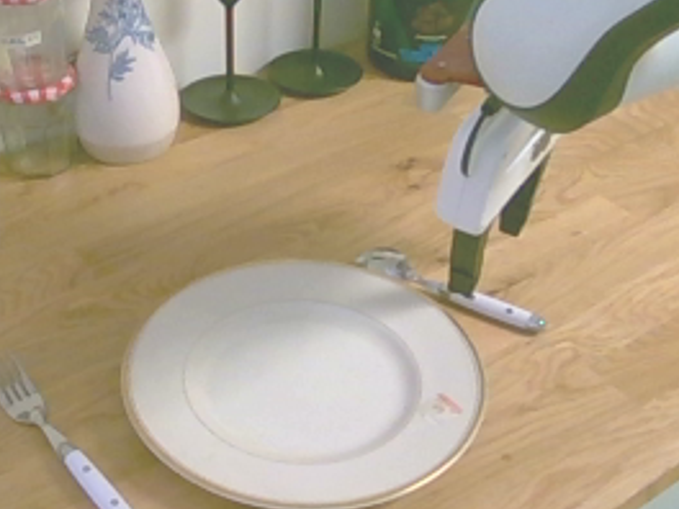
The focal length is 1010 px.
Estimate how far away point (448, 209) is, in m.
0.668
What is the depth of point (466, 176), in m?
0.647
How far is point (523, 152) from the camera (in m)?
0.684
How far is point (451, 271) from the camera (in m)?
0.767
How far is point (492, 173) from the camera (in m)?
0.642
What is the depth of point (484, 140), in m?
0.636
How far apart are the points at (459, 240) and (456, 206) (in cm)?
7.8
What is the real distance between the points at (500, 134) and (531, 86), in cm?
12.5
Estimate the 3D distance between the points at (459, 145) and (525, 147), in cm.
6.9
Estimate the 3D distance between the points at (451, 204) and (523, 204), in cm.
16.6
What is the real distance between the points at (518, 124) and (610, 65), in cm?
16.4
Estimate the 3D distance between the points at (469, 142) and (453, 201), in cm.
5.0
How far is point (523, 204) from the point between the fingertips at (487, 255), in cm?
5.0
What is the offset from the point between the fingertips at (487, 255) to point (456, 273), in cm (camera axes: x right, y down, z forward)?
-3.4, 1.4, -3.7
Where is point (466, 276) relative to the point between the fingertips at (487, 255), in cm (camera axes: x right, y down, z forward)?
-2.7, 1.6, -4.2
